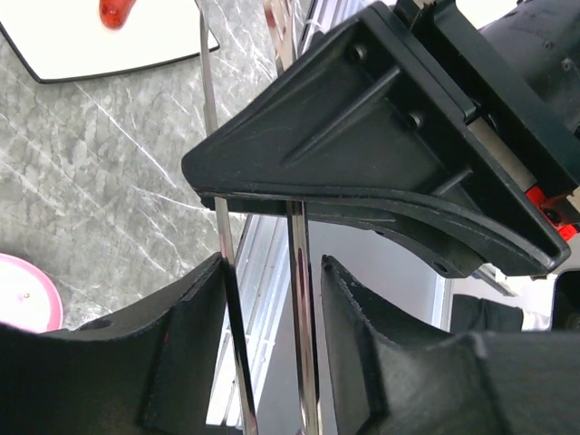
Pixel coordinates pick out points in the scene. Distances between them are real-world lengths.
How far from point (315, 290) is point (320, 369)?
0.117 m

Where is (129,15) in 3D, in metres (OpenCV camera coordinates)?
(-0.175, -0.224, 0.385)

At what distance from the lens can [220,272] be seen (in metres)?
0.134

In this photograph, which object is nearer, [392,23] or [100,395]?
[100,395]

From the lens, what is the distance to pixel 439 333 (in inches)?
2.86

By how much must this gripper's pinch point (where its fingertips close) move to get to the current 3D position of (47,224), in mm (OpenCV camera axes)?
(-221, -13, 181)

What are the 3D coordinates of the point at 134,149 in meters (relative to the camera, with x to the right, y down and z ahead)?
(-0.170, -0.078, 0.389)

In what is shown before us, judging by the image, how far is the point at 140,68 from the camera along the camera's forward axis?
0.387 meters

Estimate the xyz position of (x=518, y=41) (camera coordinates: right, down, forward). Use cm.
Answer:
(8.0, -6.2, 12.3)

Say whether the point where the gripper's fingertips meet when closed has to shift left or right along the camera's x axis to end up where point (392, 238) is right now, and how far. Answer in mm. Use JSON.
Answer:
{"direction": "right", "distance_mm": 53}

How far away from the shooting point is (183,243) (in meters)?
0.415

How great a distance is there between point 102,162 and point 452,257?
13.78 inches

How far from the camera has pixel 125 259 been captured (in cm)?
37.2

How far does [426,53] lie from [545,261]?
71 millimetres

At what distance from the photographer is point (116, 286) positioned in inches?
14.34

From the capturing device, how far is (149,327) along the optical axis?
72mm

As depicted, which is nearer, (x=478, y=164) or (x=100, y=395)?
(x=100, y=395)

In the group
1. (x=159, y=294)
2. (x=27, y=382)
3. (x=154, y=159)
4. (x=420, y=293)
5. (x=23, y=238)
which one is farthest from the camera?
(x=420, y=293)

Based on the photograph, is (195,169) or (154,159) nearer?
(195,169)

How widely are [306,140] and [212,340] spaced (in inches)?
2.98

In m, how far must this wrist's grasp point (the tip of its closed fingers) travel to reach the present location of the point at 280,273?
0.359

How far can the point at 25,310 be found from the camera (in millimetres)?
303

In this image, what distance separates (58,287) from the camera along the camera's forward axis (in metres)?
0.331

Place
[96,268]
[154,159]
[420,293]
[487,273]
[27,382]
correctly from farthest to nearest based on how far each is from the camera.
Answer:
[487,273]
[420,293]
[154,159]
[96,268]
[27,382]

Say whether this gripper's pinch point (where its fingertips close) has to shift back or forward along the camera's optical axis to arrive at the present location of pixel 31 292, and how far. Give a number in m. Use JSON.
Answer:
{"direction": "forward", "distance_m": 0.153}

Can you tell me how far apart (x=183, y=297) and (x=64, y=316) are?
308 millimetres

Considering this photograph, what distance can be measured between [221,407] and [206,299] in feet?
1.235
